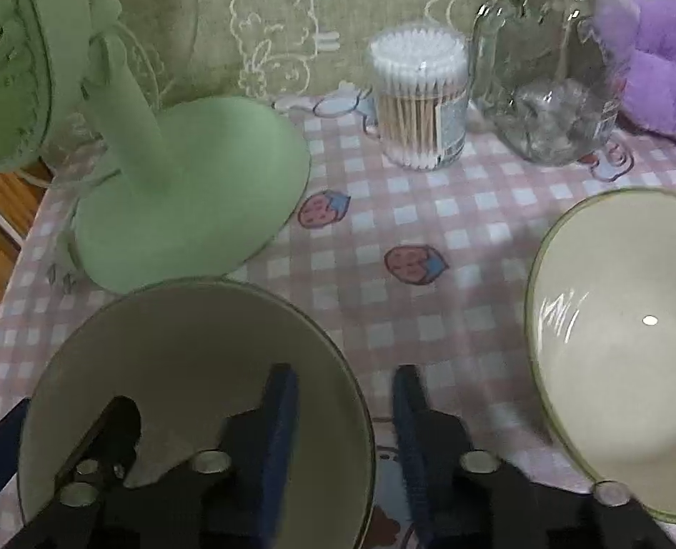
How far from the camera would you say the green fan at <189, 193> is?
~9.9 inches.
Give the depth of the cotton-swab tub at <421, 100> relative to the camera.
~8.7 inches.
Of the spot at pixel <225, 27> and the spot at pixel <619, 12>, which one is farther from the camera?
The spot at pixel <225, 27>.
how far away is the spot at pixel <22, 347> from the camera in this shot
~9.1 inches.
Checking: how far is the spot at pixel <364, 199> from my camera right now?
~10.1 inches.
depth of the spot at pixel <91, 509>
~2.4 inches.
